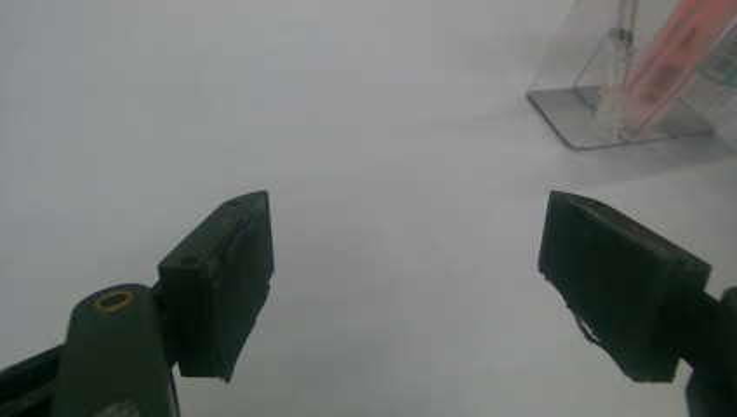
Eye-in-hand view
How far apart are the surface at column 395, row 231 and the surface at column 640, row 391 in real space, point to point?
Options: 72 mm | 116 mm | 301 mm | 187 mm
116 mm
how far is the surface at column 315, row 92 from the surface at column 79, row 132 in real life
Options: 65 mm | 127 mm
127 mm
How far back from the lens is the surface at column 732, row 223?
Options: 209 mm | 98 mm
209 mm
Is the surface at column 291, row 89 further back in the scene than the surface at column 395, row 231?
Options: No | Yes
Yes
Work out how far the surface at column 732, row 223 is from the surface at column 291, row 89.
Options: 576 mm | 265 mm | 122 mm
265 mm
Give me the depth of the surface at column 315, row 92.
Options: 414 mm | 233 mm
233 mm
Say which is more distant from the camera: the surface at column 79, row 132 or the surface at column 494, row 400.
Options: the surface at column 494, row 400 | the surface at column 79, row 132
the surface at column 79, row 132
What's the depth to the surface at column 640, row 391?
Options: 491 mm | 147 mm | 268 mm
147 mm
